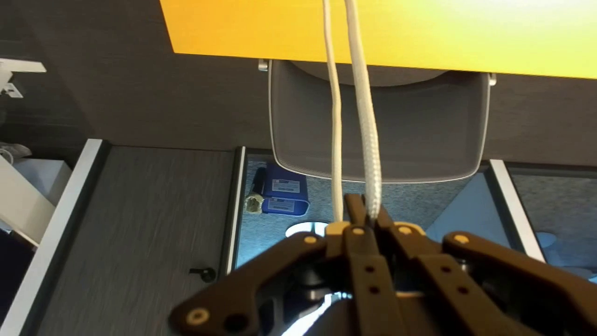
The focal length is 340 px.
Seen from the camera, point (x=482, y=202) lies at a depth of 2.70 meters.
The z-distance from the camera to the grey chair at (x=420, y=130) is 0.83 meters.
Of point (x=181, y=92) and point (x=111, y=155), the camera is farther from point (x=111, y=155).
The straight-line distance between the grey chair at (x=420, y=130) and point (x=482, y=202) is 2.23 meters.
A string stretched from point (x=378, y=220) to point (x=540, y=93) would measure 2.50 meters.
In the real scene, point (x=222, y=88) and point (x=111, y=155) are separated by 1.06 meters, point to point.
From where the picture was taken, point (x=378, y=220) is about 0.14 meters away.
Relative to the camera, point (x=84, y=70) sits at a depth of 2.00 meters.
